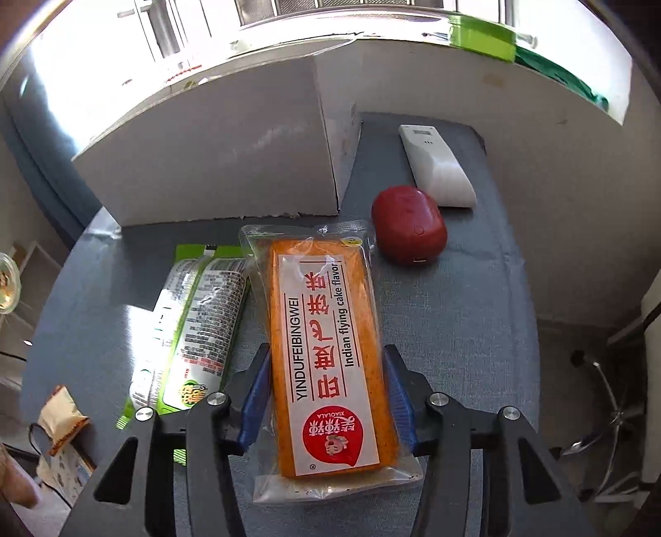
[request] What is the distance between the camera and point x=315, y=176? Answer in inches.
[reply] 6.4 in.
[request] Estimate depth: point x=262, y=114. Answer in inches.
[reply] 4.9 in.
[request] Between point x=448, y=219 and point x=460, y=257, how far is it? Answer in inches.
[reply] 1.5 in.
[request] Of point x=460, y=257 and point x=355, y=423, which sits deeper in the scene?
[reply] Point x=460, y=257.
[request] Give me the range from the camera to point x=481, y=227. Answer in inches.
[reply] 6.8 in.
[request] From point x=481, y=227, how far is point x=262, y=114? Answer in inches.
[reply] 7.0 in.
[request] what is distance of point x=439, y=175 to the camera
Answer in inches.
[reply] 6.8 in.
